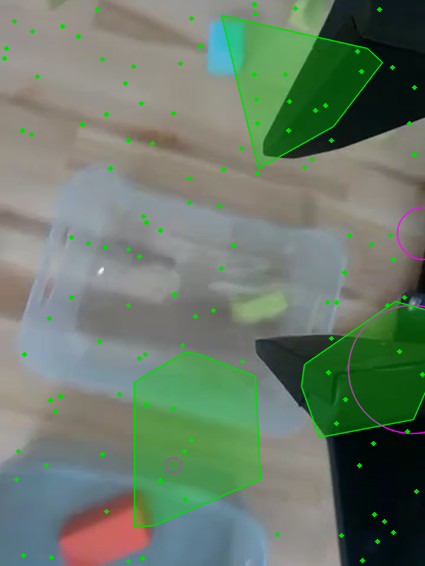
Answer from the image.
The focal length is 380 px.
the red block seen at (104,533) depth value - 290 mm
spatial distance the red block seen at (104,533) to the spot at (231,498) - 101 mm
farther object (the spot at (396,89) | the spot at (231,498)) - the spot at (231,498)
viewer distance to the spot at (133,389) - 316 mm
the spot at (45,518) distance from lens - 314 mm
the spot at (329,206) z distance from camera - 338 mm
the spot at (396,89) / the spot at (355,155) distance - 301 mm
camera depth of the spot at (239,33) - 312 mm
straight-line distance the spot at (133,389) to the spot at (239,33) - 313 mm
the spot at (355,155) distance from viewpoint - 343 mm
